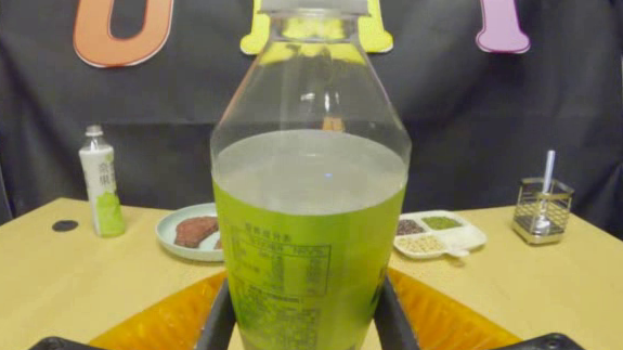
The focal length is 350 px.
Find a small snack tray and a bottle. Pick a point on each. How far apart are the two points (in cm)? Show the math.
Small snack tray: at (435, 234), depth ≈ 50.0 cm
Bottle: at (310, 139), depth ≈ 9.2 cm
Offset across the image ≈ 26.3 cm
Depth offset = 50.0 - 9.2 = 40.8 cm
Total distance = √(offset across the image² + depth offset²) = √(26.3² + 40.8²) = 48.5 cm
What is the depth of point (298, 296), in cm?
9.9
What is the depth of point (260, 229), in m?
0.094
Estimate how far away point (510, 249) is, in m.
0.447
